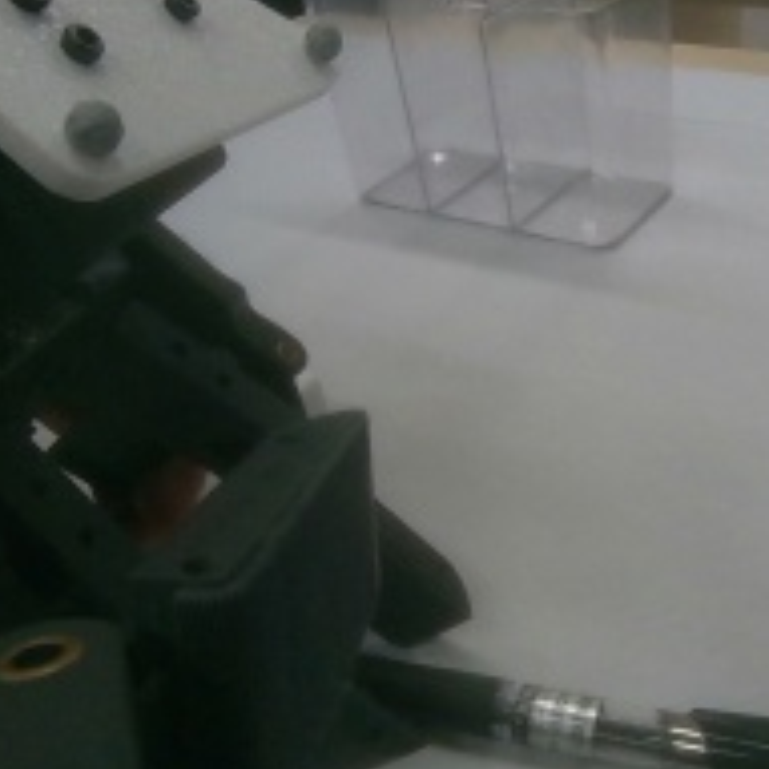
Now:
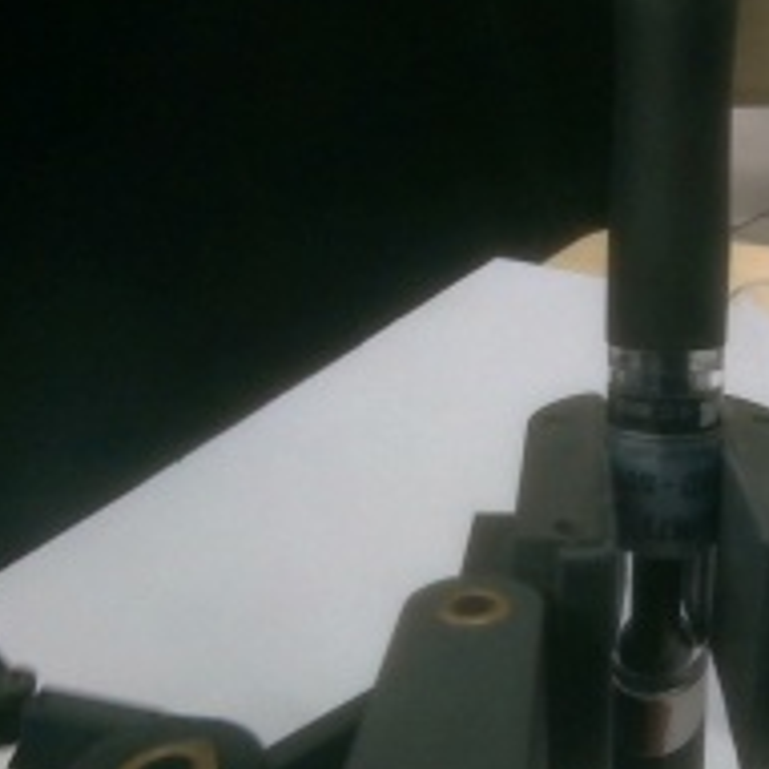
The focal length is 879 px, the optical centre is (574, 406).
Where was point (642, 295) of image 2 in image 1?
moved
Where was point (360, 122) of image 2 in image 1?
out of view
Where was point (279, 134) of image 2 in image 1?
out of view
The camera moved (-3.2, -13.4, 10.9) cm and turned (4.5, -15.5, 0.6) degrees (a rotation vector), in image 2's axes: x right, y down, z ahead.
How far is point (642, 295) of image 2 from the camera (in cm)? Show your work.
Match in image 1: it moved, so can't triangulate
Depth ≈ 9.2 cm
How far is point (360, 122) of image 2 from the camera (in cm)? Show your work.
Match in image 1: out of view, so can't triangulate
Depth ≈ 96.9 cm
